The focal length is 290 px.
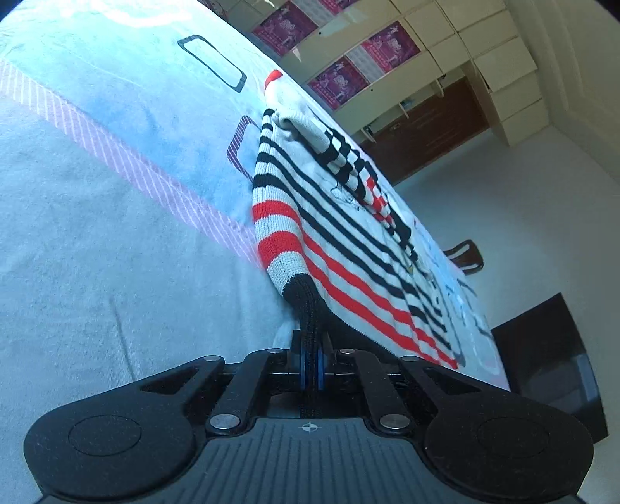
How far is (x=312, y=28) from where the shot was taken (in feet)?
6.338

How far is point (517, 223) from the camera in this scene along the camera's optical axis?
2436 mm

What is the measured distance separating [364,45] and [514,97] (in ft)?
6.111

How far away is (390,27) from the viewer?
1.887 metres

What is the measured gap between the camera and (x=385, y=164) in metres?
3.603

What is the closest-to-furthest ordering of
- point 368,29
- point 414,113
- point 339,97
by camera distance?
1. point 368,29
2. point 339,97
3. point 414,113

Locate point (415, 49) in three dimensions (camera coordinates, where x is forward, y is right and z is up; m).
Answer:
(2.041, 1.022, 2.086)

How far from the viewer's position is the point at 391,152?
3.451 metres

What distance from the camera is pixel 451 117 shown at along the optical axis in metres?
3.028

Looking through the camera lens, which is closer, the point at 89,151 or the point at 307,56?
the point at 89,151

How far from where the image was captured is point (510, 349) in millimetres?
1756

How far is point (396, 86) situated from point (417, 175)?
63.77 inches

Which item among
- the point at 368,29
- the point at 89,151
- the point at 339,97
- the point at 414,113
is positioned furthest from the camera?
the point at 414,113

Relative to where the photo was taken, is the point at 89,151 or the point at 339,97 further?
the point at 339,97

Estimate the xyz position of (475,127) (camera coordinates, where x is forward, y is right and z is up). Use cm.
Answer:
(310.3, 224.6, 190.0)

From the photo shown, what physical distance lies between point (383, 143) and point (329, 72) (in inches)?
52.29

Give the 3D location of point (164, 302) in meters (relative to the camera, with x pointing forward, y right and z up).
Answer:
(0.109, -0.060, -0.014)

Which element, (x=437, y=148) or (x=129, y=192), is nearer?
(x=129, y=192)

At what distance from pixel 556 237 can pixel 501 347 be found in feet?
4.362

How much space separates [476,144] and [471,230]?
1435mm

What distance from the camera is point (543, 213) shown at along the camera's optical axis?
2.229 m

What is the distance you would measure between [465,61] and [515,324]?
2555 millimetres

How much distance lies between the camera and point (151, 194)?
4.66 inches
